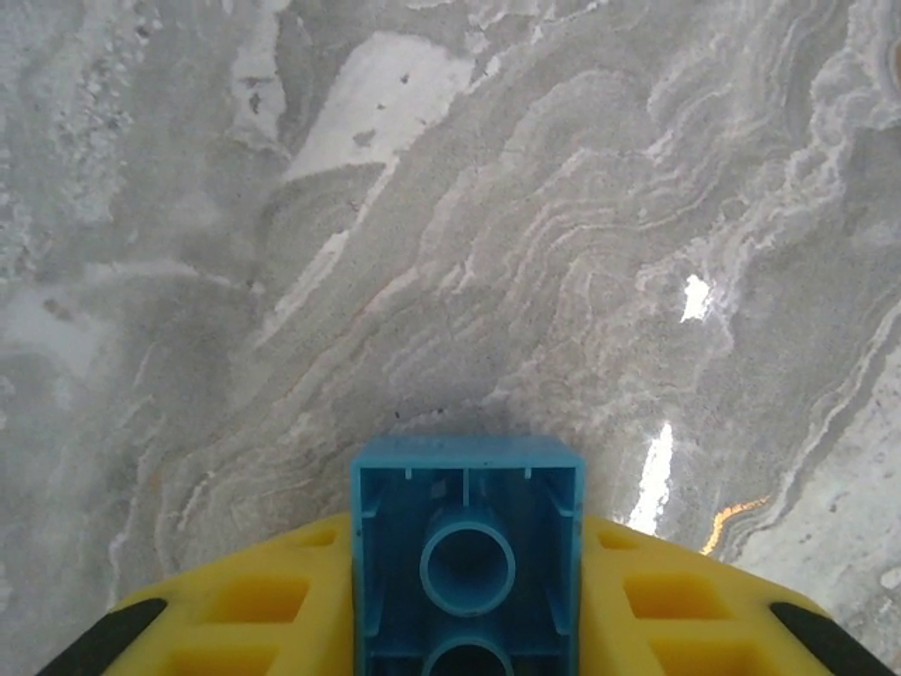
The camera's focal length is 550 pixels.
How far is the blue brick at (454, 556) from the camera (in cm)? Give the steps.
Actual size ~ 3.0 cm
Edge pixels: (354, 556), (579, 556)
Size in pixels = 579 - 354 = 225 px
Distance = focal length * actual size / size in pixels = 550 * 3.0 / 225 = 7.3 cm
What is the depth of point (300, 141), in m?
0.10
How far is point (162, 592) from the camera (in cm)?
6.5
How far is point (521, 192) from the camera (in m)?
0.10
